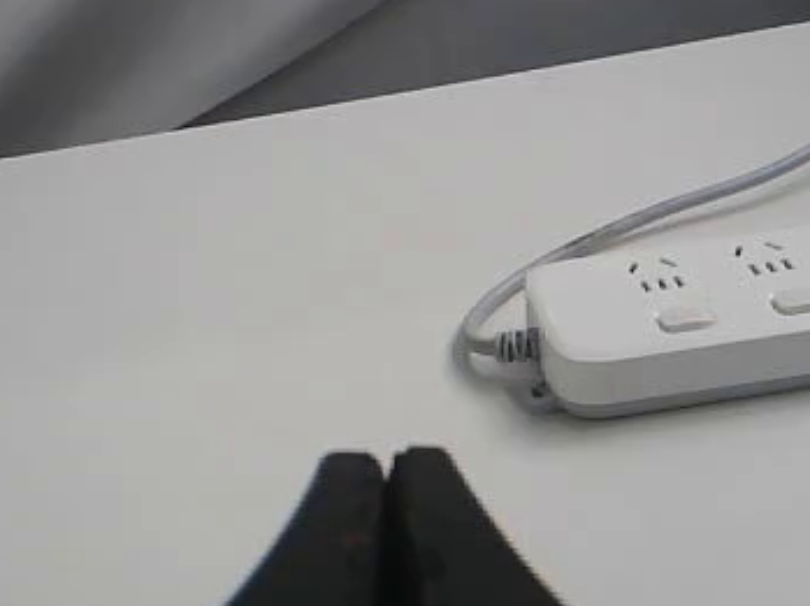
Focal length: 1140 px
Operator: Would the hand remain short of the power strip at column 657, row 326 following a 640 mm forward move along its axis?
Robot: no
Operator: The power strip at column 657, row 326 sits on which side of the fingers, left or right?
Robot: right
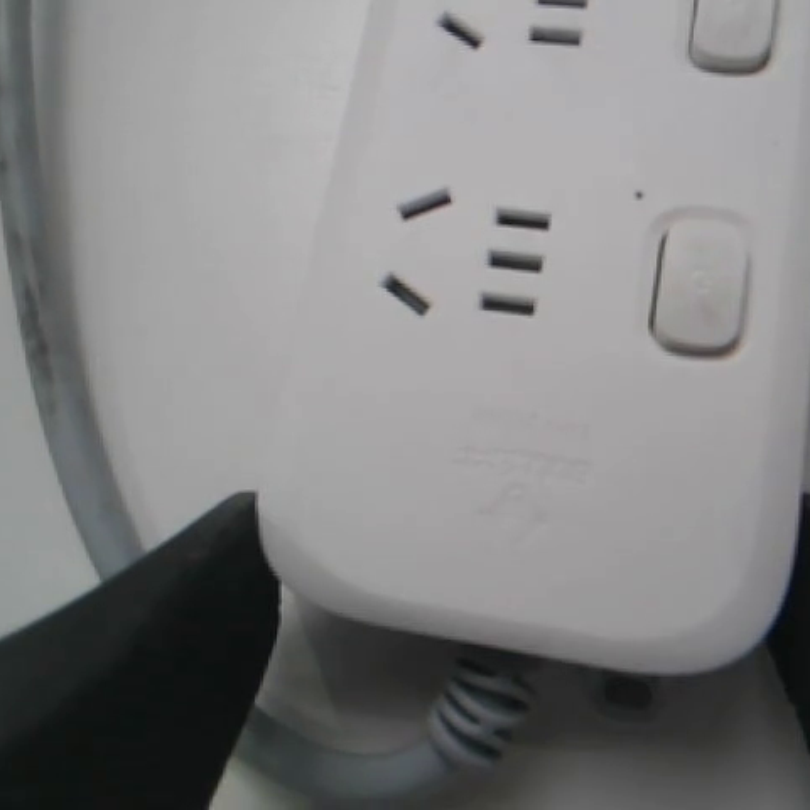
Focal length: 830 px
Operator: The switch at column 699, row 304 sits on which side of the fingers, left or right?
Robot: right
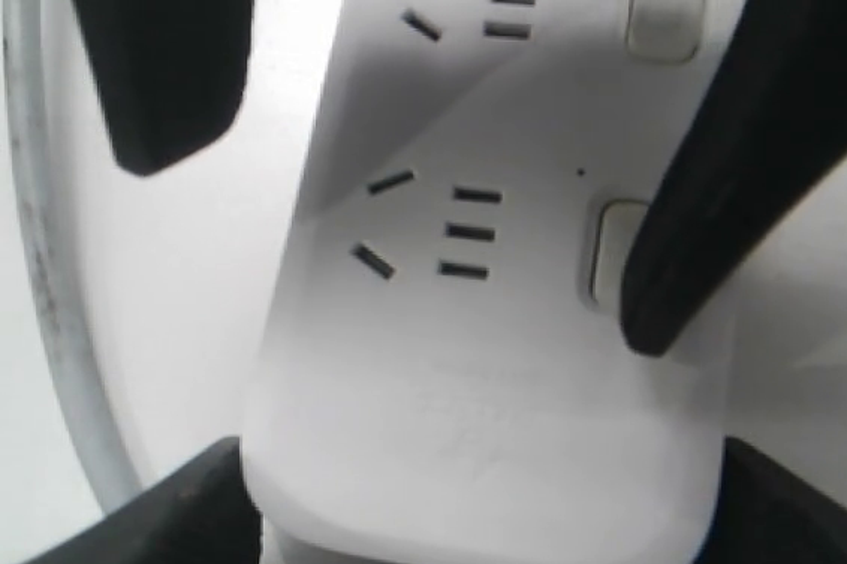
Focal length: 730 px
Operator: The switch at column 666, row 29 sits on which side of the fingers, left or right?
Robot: right
